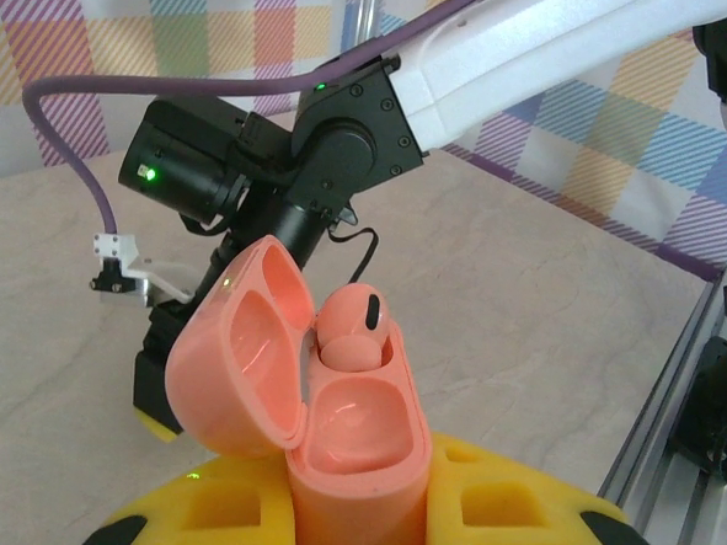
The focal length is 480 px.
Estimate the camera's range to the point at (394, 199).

69.3 cm

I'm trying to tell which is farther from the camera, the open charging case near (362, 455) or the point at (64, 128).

The point at (64, 128)

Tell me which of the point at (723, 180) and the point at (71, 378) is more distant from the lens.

The point at (723, 180)

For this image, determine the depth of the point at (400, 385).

8.1 cm

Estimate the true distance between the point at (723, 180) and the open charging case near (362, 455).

79.8 cm

